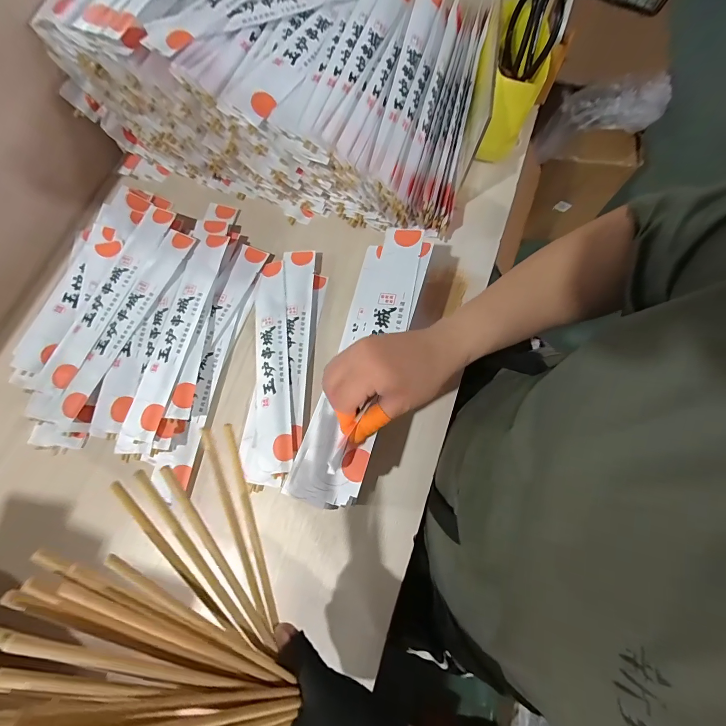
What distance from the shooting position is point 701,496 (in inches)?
7.13

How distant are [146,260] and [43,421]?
23.0 cm

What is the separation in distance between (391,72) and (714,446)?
0.476 meters

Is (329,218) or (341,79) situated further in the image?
(329,218)

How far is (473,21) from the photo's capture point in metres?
0.450

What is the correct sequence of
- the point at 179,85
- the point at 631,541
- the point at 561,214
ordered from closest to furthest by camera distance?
the point at 631,541 < the point at 179,85 < the point at 561,214

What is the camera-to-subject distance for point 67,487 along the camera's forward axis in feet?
1.431

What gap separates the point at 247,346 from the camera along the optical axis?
0.467m

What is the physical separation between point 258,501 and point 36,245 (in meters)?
0.535

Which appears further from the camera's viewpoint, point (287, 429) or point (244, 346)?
point (244, 346)

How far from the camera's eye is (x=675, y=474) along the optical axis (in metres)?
0.193

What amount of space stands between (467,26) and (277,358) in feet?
1.561

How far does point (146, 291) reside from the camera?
18.31 inches

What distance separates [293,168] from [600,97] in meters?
0.687

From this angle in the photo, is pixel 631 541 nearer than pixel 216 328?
Yes

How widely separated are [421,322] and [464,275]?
0.096 meters

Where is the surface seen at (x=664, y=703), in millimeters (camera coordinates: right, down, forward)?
(136, 153, 162)

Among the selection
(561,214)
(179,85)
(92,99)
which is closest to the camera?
(179,85)

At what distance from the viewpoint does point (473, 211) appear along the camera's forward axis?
0.500 meters

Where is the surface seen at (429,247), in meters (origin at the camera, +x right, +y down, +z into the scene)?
(0.072, -0.125, 0.393)

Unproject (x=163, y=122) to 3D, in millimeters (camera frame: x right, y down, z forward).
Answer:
(-258, -311, 469)

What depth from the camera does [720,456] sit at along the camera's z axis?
7.10 inches

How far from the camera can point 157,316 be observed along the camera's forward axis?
0.461m
